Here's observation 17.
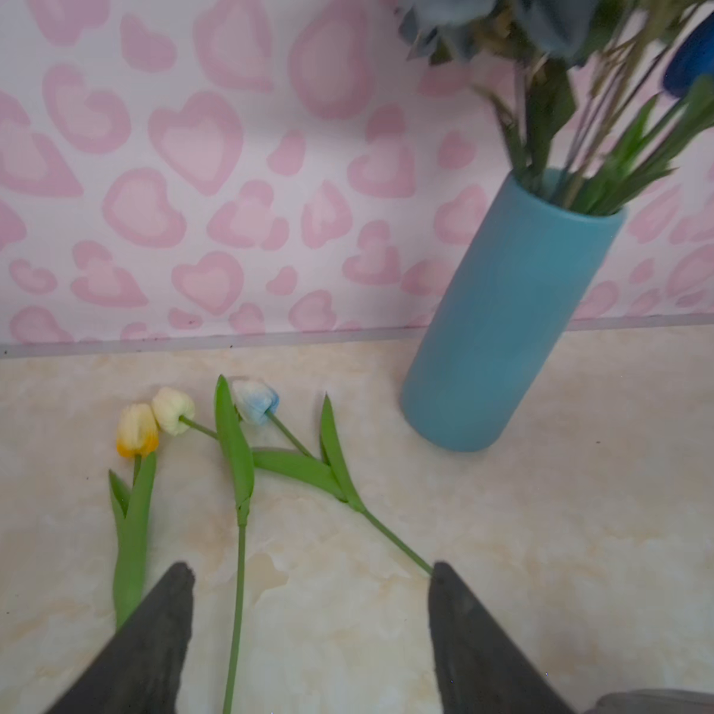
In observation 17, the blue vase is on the right.
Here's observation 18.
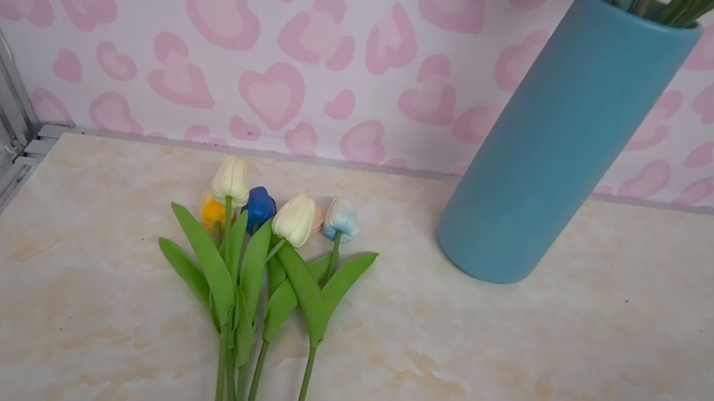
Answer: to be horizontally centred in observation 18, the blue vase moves left.
